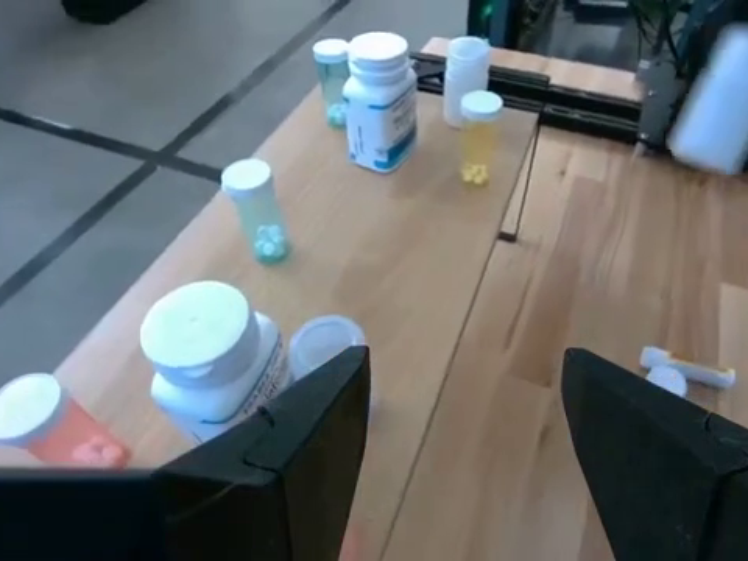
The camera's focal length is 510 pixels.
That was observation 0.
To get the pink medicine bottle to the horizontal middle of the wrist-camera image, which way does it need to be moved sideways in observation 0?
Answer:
right
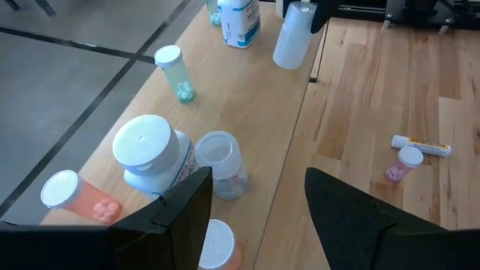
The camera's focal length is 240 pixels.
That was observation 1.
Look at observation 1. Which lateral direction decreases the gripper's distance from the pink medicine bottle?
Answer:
right
